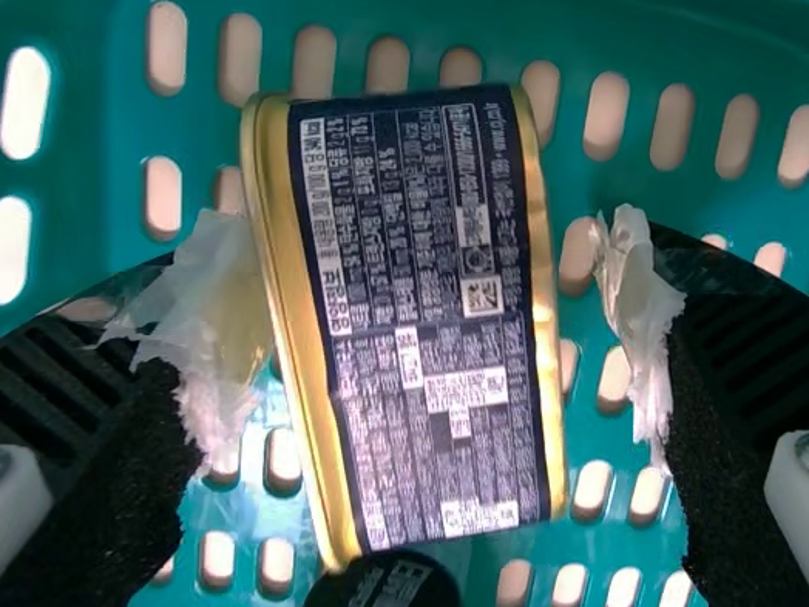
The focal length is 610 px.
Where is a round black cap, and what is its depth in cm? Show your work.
Position in the image: (385, 587)
Opposite edges: (315, 583), (454, 583)
Span in the image = 454 - 315 = 139 px
Physical span ≈ 3.6 cm
Distance = focal length · physical span / span in the image = 610 · 3.6 / 139 = 15.8 cm
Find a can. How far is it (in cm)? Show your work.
Position in the image: (429, 373)
Opposite edges: (378, 96), (458, 536)
Span in the image = √((458 - 378)² + (536 - 96)²) = 447 px
Physical span ≈ 8.5 cm
Distance = focal length · physical span / span in the image = 610 · 8.5 / 447 = 11.6 cm
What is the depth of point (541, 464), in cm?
11.5
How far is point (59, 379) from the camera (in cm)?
8.4
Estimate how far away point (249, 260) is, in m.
0.112
